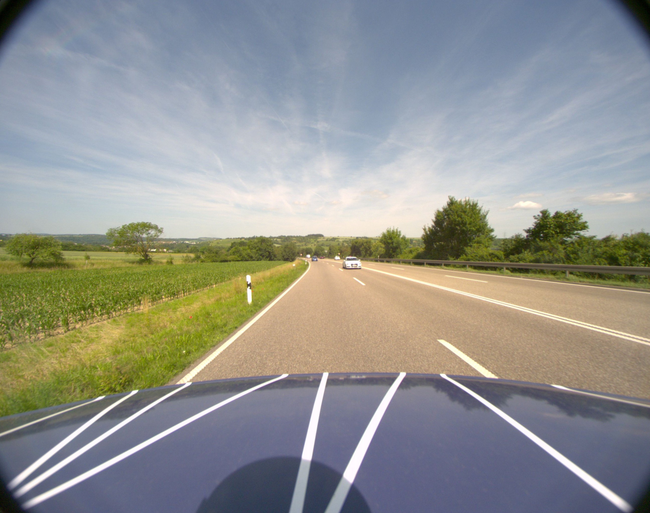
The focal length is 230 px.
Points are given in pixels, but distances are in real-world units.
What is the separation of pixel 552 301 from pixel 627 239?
1032cm

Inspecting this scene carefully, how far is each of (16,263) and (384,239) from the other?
61463 mm

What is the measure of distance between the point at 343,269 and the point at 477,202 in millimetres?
16753

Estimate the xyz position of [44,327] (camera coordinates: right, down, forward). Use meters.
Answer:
(-8.68, 2.11, 7.04)

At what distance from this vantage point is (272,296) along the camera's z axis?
939 centimetres

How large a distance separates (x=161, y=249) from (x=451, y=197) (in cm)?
6744

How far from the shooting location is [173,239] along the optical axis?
2466 inches

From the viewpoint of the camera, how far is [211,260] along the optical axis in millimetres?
69488

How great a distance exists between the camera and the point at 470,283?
12434 millimetres

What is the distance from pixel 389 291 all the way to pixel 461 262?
1380cm

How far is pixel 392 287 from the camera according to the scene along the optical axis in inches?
448

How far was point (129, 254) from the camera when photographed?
186ft

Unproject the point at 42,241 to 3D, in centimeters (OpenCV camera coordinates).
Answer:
(-4615, -286, 3707)

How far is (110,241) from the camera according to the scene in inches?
2211

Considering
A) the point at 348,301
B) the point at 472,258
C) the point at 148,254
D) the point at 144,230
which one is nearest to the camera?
the point at 348,301

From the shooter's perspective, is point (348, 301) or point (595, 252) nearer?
point (348, 301)

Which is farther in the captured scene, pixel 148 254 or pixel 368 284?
pixel 148 254

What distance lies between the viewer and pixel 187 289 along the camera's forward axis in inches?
585

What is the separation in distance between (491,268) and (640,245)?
357 inches

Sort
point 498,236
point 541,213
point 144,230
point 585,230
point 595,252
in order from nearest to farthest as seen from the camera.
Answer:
point 595,252, point 585,230, point 541,213, point 498,236, point 144,230

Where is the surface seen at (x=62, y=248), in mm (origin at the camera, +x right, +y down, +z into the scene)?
(-44582, -1824, 38591)

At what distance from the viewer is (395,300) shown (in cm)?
832

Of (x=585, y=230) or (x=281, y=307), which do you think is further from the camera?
(x=585, y=230)
